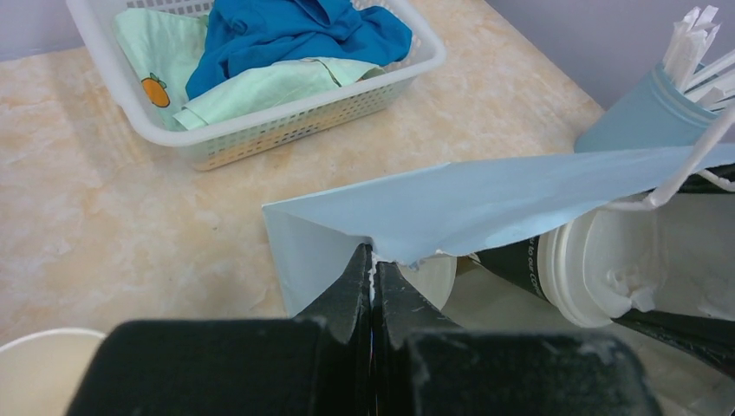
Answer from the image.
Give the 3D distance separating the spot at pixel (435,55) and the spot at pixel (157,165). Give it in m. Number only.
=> 0.338
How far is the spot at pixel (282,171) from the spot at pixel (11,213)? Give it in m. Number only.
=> 0.254
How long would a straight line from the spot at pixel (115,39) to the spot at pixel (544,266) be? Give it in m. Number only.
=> 0.462
